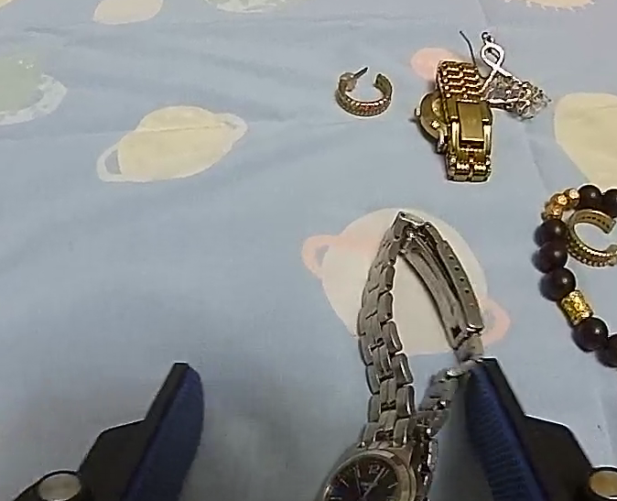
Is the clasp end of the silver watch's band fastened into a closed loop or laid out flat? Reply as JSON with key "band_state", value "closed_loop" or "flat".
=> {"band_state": "closed_loop"}
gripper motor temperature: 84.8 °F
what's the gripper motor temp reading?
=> 84.8 °F
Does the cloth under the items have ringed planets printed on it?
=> Yes, the cloth has ringed planets printed on it.
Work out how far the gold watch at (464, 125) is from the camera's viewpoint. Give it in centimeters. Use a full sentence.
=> From the viewpoint of this photo, the gold watch at (464, 125) is 15.3 centimetres away.
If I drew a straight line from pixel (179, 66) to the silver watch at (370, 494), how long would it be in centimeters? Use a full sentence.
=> The distance separating pixel (179, 66) and the silver watch at (370, 494) is roughly 14.7 centimetres.
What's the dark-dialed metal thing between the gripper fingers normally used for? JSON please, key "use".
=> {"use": "telling the time"}
